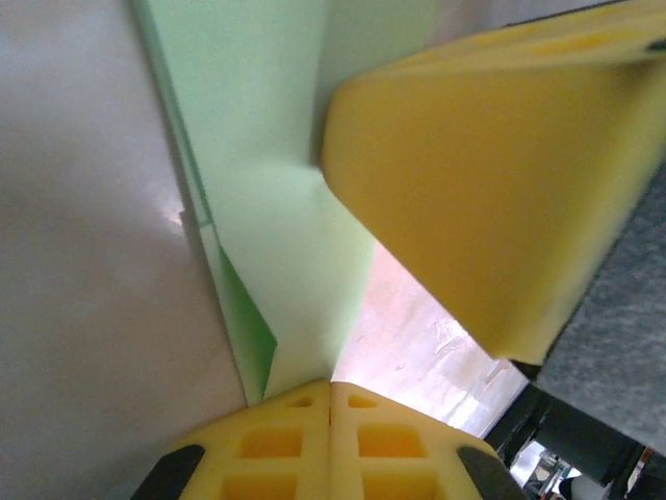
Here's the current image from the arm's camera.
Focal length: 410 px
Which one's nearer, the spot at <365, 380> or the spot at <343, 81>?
The spot at <343, 81>
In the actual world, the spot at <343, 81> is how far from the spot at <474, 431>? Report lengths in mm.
239 millimetres
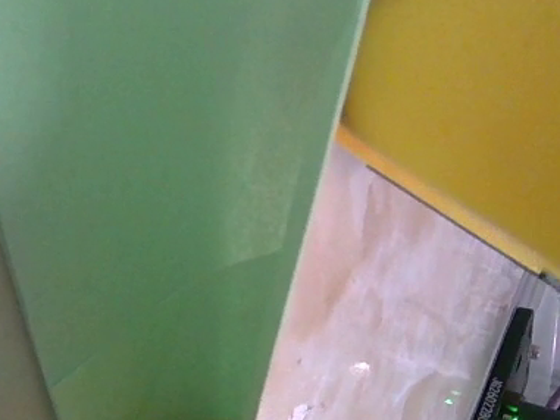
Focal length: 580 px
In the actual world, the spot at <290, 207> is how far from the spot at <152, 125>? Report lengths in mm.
24 millimetres
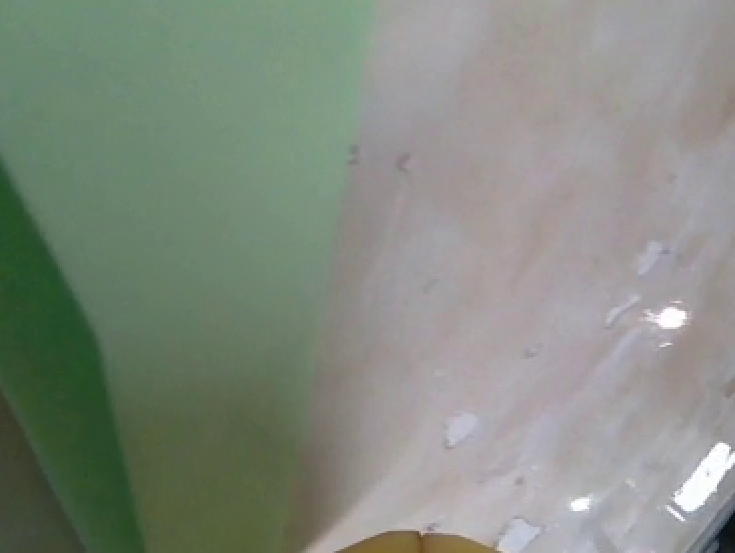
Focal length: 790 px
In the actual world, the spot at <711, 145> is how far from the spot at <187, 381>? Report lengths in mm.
100 millimetres
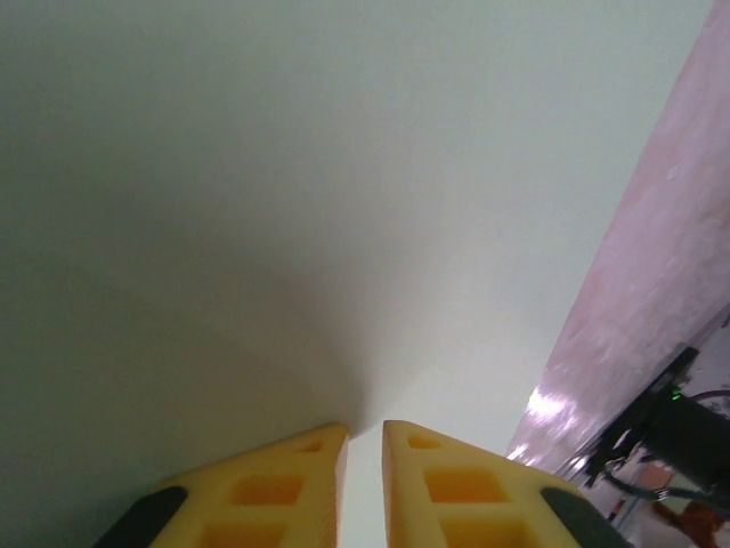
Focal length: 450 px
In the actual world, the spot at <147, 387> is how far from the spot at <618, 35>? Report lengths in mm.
108 millimetres
